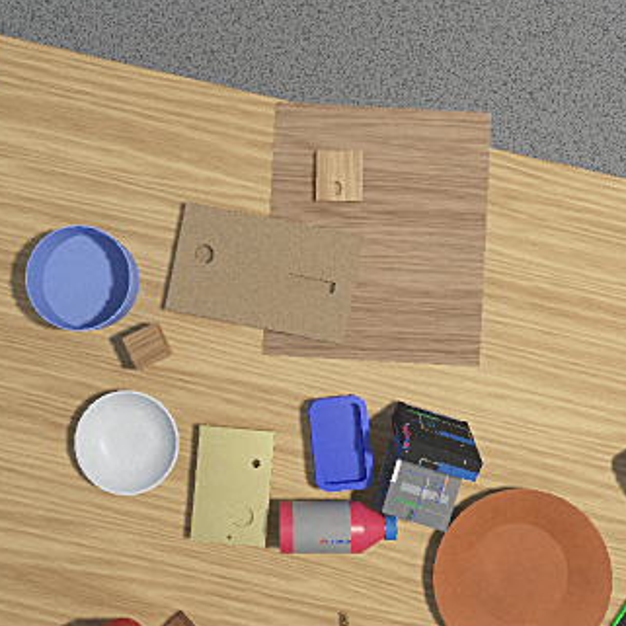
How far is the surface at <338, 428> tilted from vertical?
~90 deg
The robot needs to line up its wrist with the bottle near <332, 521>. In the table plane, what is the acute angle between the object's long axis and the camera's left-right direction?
~0 deg
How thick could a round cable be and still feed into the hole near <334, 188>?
~0.02 m
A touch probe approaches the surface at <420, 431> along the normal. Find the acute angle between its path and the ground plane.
~21 deg
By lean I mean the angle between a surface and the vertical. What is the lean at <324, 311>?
~90 deg
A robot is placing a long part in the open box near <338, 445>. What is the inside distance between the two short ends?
~0.09 m
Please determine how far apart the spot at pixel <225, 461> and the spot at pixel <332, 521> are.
~0.14 m
